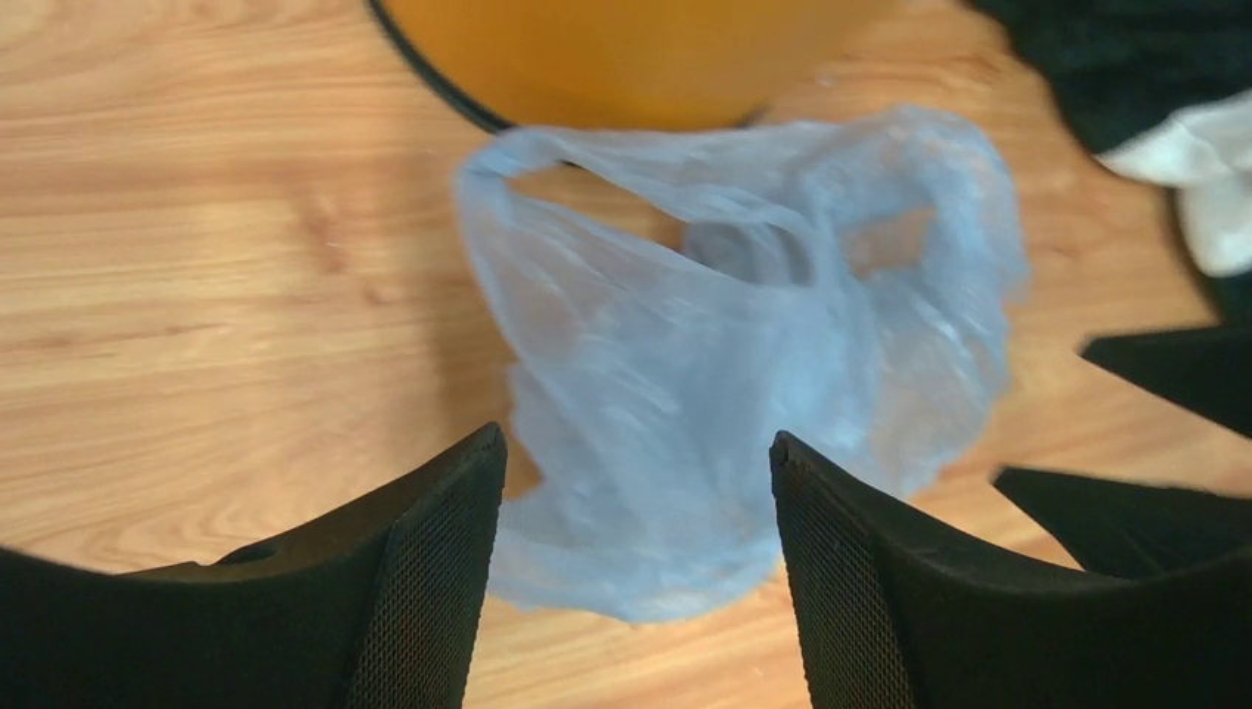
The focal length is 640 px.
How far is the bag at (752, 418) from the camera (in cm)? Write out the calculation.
Actual span ≈ 16.6 cm
Edge pixels: (736, 130), (761, 580)
Apparent span = √((761 - 736)² + (580 - 130)²) = 451 px
Depth = focal length × actual span / apparent span = 640 × 16.6 / 451 = 23.6 cm
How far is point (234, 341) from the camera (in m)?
0.260
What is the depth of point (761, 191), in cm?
25.0
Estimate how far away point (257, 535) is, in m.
0.266
